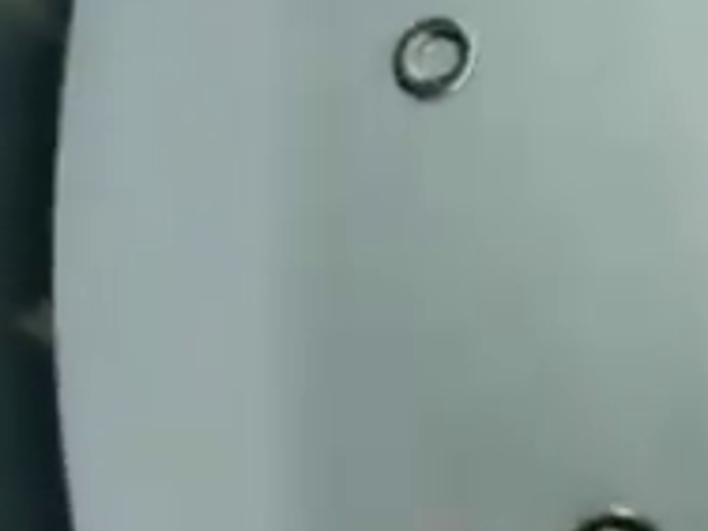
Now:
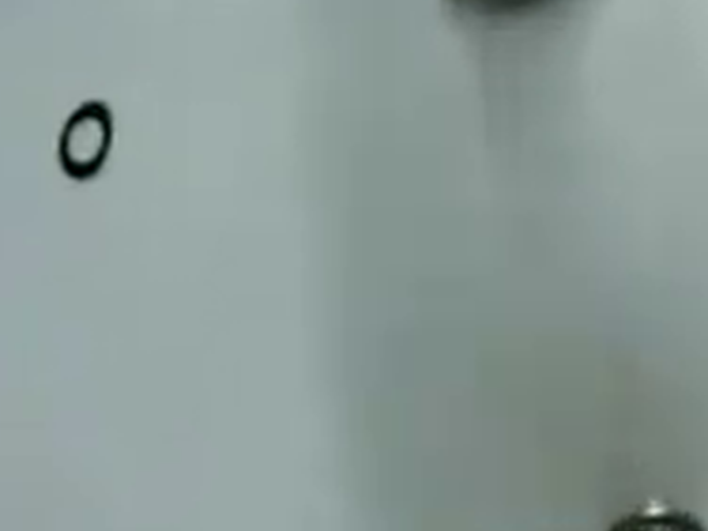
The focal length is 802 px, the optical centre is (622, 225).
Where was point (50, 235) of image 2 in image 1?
[378, 154]
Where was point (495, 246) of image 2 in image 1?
out of view
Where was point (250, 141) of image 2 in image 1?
[650, 71]
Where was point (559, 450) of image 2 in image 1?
out of view
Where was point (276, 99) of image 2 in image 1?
[676, 35]
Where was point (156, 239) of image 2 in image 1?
[535, 161]
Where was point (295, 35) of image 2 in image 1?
out of view
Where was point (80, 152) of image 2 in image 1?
[422, 69]
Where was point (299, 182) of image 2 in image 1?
out of view
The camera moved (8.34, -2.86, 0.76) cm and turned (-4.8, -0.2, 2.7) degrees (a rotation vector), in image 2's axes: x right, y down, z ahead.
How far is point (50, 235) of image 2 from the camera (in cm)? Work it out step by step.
In image 1: (378, 154)
Lens distortion: too large to triangulate
Depth by eye ≈ 15.5 cm
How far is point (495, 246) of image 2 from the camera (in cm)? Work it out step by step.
In image 1: out of view, so can't triangulate
Depth by eye ≈ 15.0 cm
